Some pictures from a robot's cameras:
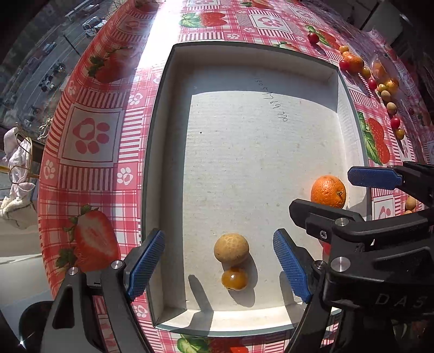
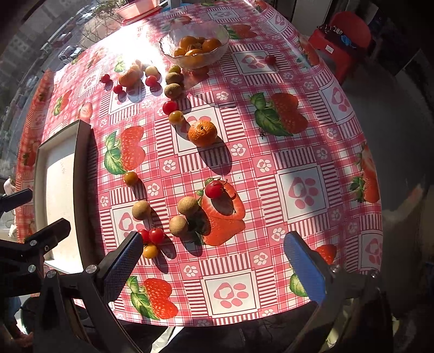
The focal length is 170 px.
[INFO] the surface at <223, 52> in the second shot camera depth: 21.4 centimeters
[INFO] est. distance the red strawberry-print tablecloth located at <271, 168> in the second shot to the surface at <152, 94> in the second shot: 23.1 centimeters
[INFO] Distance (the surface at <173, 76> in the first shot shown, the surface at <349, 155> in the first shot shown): 21.6 centimeters
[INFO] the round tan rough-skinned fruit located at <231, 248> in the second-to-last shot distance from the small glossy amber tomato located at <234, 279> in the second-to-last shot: 2.8 centimeters
